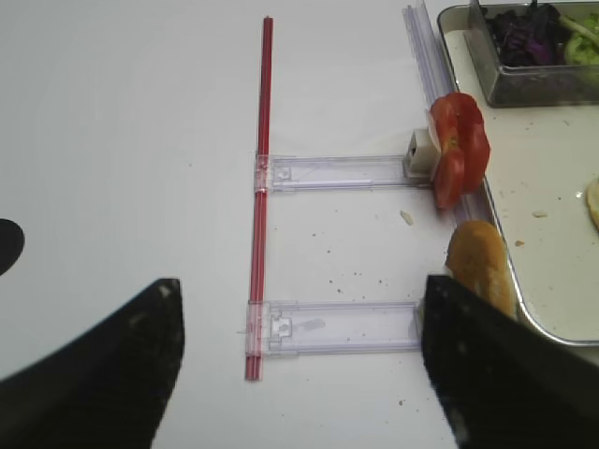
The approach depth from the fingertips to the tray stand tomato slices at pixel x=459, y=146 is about 9.5 in.
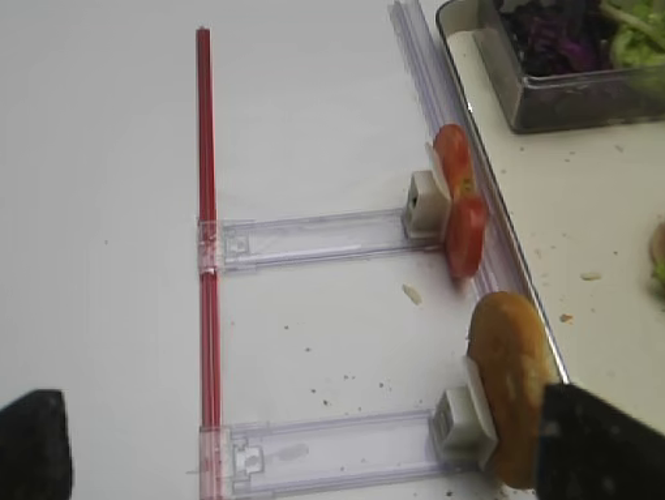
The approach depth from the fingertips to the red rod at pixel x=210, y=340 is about 9.2 in.
